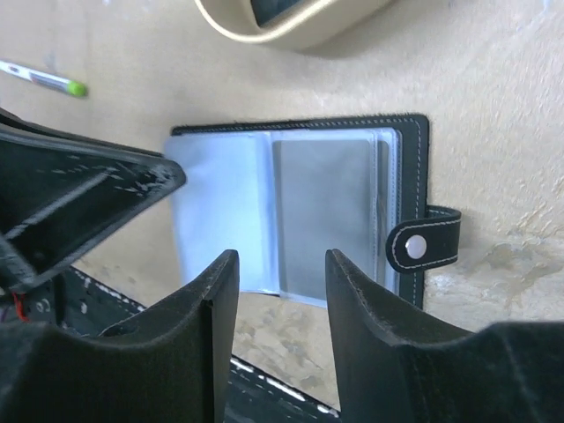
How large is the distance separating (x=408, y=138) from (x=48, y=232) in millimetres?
165

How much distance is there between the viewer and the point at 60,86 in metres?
0.290

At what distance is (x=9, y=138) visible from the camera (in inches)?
5.89

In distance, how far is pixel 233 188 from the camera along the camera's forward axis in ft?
0.747

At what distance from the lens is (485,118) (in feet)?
0.522

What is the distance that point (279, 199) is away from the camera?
211 mm

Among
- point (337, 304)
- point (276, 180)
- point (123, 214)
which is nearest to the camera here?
point (337, 304)

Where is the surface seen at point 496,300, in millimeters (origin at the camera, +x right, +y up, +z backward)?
(98, -40, -171)

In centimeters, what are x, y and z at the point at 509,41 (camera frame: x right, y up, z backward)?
(9.0, 6.7, -14.9)

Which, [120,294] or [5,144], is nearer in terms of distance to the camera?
[5,144]

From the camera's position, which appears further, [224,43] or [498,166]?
[224,43]

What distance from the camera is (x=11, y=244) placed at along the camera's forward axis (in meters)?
0.155

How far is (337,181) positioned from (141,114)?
6.09 inches

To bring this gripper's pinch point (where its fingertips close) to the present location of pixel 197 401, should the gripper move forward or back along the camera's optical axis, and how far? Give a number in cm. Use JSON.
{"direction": "back", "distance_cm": 7.4}

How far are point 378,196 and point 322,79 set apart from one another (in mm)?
65

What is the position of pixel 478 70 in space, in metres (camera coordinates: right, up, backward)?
(0.081, 0.058, -0.157)

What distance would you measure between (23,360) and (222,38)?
0.217 meters

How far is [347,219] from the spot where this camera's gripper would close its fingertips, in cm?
5.5

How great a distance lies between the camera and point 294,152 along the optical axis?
0.201 m

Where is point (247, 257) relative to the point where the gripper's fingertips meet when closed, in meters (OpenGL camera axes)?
(-0.021, -0.010, -0.082)

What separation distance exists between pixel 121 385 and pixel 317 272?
16.3 cm

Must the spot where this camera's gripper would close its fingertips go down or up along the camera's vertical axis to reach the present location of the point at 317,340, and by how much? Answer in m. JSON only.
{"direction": "down", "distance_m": 0.060}

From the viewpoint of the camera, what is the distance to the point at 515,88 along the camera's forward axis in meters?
0.151

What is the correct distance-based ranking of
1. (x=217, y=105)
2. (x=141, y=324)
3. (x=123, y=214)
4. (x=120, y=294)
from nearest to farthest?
(x=141, y=324), (x=123, y=214), (x=217, y=105), (x=120, y=294)

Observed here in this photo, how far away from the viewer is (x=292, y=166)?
20.3cm

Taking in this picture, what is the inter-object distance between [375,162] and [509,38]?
2.79 inches

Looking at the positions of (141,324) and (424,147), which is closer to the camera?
(141,324)
